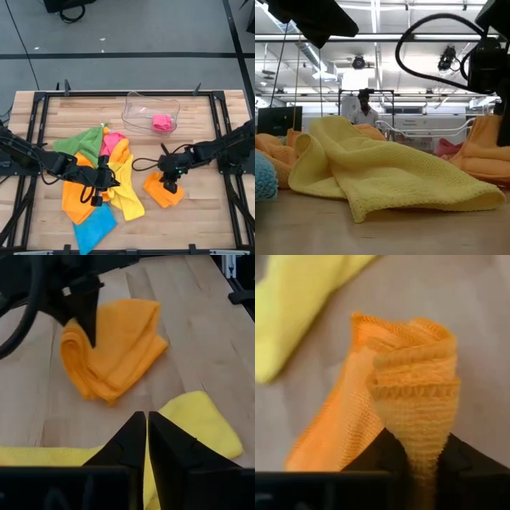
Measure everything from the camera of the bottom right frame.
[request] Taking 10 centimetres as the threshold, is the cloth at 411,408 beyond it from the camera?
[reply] no
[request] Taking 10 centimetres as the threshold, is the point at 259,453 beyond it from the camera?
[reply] yes
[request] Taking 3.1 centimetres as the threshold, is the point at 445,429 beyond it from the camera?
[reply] yes
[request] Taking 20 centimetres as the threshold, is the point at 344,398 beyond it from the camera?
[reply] no
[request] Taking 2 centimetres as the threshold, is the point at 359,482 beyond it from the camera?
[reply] yes
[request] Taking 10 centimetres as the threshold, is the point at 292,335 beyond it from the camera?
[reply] yes
